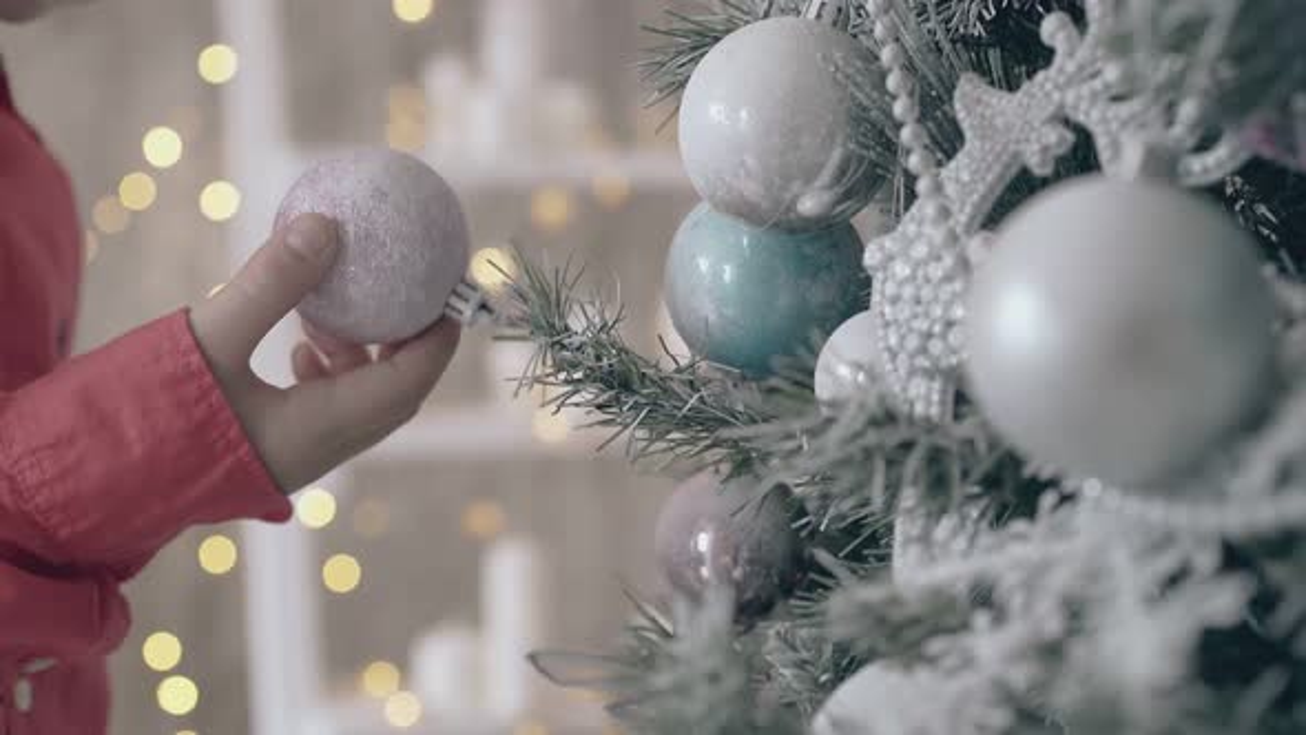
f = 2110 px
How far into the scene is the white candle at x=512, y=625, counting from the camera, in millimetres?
1717 millimetres.

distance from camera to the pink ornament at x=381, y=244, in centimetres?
70 centimetres.

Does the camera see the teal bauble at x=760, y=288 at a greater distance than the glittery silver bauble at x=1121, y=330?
Yep.

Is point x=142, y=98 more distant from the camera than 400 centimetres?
Nope.

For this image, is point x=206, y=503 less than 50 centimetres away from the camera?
Nope.

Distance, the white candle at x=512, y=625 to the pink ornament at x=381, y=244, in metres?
1.05 metres.

